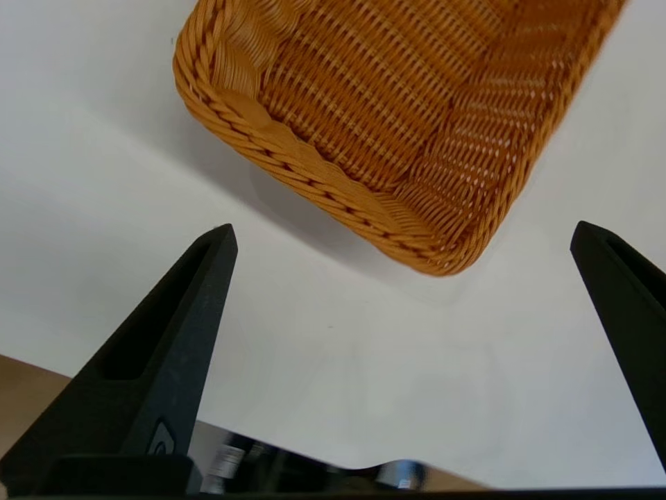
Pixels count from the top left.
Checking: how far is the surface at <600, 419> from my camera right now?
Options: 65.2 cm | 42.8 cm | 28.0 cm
42.8 cm
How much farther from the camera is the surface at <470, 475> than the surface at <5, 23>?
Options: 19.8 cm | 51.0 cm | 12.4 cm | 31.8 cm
12.4 cm
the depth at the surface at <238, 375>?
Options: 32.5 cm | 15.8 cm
32.5 cm
